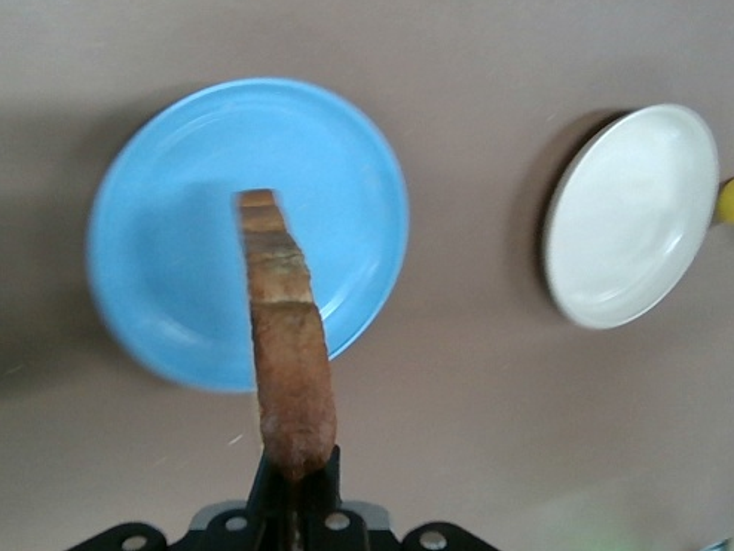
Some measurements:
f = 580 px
Q: I need to know if the slice @ (287, 342) is closer than 280 mm to the camera. Answer yes or no.
A: yes
Q: Do you think the bare blue plate @ (168, 269) or the point at (700, 526) is closer to the camera?
A: the bare blue plate @ (168, 269)
Q: Can you tell how far the point at (135, 505) is from the camera?
A: 400 mm
Q: How far away does the point at (574, 364) sit from the point where this was shot?
A: 570 mm
Q: Give me the range from the camera to the point at (706, 138).
A: 509 mm
Q: How far away from the viewer does the point at (195, 545) sit?
A: 111 mm
